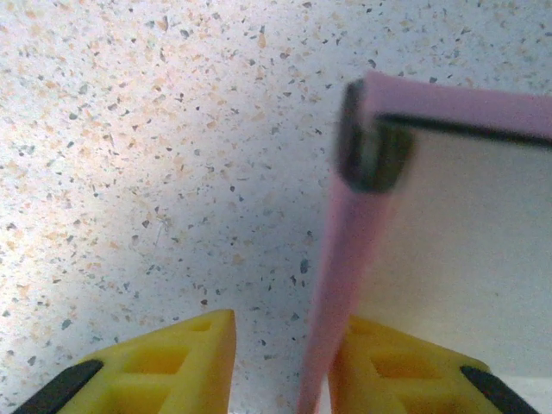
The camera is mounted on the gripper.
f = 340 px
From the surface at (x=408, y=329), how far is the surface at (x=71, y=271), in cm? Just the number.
13.0
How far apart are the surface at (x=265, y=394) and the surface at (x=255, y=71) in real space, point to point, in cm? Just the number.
12.8
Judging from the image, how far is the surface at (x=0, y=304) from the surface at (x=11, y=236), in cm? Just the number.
2.6
